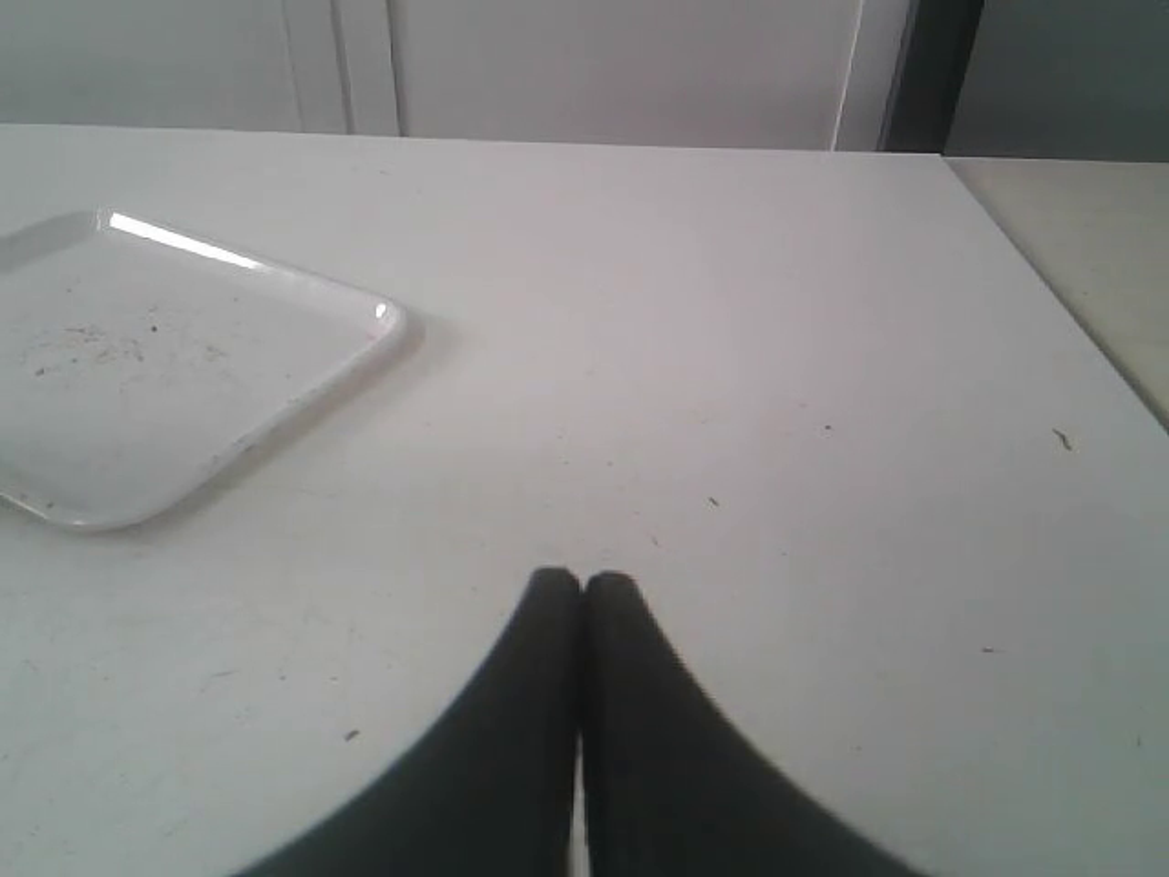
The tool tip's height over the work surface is 6.1 in.
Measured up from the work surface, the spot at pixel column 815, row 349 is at 0.0 in.
